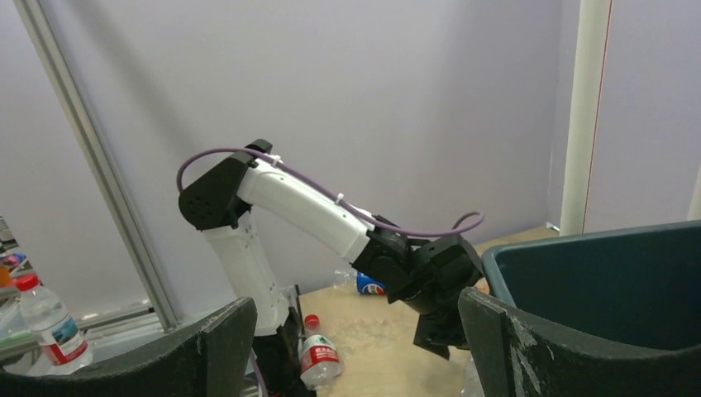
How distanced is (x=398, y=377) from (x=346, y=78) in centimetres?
61.6

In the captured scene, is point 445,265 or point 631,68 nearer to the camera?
point 445,265

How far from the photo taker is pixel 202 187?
0.463 meters

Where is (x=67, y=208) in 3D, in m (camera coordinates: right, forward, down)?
(-0.636, 0.779, 0.011)

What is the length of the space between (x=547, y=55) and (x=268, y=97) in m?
0.663

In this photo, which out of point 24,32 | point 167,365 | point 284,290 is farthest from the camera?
point 284,290

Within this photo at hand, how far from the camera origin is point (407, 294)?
1.588 ft

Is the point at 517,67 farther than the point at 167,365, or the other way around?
the point at 517,67

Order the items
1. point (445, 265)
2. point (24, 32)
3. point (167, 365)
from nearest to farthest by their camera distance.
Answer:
point (167, 365) < point (445, 265) < point (24, 32)

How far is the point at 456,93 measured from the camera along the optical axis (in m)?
0.844

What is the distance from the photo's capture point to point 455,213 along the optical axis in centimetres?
98.9

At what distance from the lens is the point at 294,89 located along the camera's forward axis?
2.520ft

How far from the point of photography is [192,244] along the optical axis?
0.865 metres

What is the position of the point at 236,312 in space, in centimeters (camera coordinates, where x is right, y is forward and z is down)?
(-3.8, 11.3, 3.4)

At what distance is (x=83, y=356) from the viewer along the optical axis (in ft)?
2.532

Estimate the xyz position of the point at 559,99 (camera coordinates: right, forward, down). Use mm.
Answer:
(509, 894, -259)

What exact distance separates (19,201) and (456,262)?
897 mm

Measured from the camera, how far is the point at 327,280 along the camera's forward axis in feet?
3.242

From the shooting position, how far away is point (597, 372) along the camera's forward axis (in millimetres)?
60

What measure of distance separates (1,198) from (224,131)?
482 millimetres

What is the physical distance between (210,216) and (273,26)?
1.421 feet

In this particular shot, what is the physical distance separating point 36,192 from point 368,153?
0.722 m
